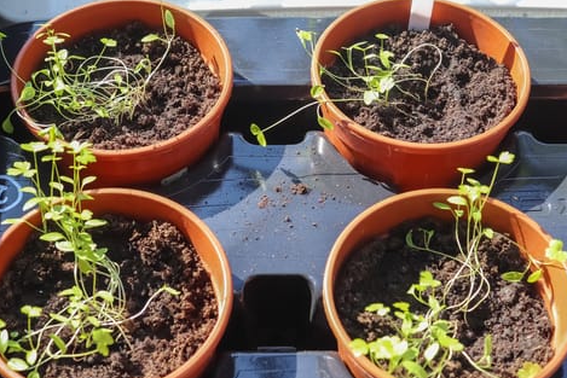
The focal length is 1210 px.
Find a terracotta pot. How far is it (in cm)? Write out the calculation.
Pixel: (158, 151)
Endpoints: (74, 9), (197, 158)
Size in the image = √((197 − 74)² + (158 − 9)²) = 193 px
Real size ≈ 8.1 cm
Depth = focal length × real size ÷ size in the image = 1210 × 8.1 ÷ 193 = 50.8 cm
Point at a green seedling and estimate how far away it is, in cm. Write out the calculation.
Pixel: (88, 271)
Endpoints: (52, 126), (67, 355)
Size in the image = √((67 − 52)² + (355 − 126)²) = 229 px
Real size ≈ 8.4 cm
Depth = focal length × real size ÷ size in the image = 1210 × 8.4 ÷ 229 = 44.4 cm
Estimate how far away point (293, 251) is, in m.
0.475
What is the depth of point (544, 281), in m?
0.451
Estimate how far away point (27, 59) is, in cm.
50.7
